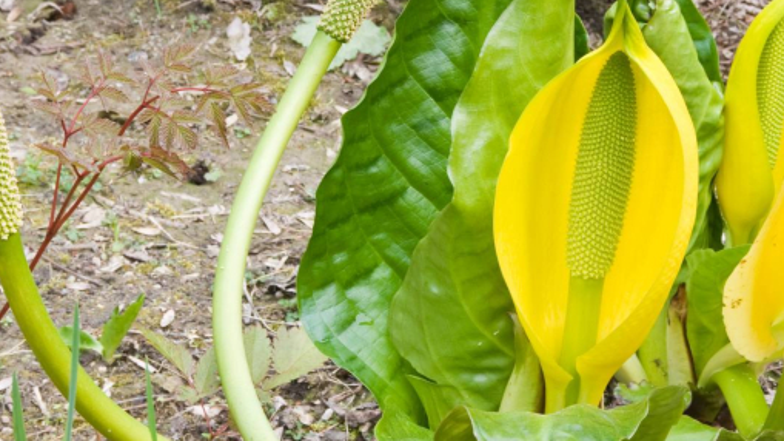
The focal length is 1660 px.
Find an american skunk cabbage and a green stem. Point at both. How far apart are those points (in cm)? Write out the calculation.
American skunk cabbage: at (596, 212), depth ≈ 82.4 cm
Green stem: at (576, 338), depth ≈ 86.8 cm
Offset across the image ≈ 6.8 cm
Depth offset = 86.8 − 82.4 = 4.4 cm
Distance = √(offset across the image² + depth offset²) = √(6.8² + 4.4²) = 8.1 cm
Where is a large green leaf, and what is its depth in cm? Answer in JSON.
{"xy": [405, 147], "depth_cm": 95.2}
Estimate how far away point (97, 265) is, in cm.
119.8
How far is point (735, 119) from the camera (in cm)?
95.5
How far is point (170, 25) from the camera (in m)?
1.536
